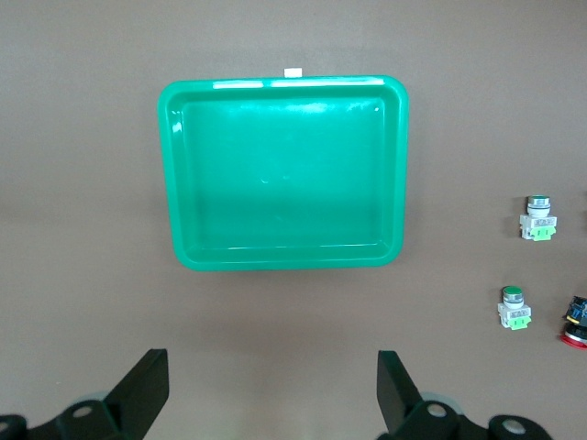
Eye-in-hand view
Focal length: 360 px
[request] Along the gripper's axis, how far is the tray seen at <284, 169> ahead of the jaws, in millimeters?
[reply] 361 millimeters
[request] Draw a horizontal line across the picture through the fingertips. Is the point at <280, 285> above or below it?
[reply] above
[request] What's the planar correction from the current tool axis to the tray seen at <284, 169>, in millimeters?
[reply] left by 7 millimeters, up by 110 millimeters
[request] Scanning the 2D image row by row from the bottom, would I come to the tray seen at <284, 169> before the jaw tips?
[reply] no
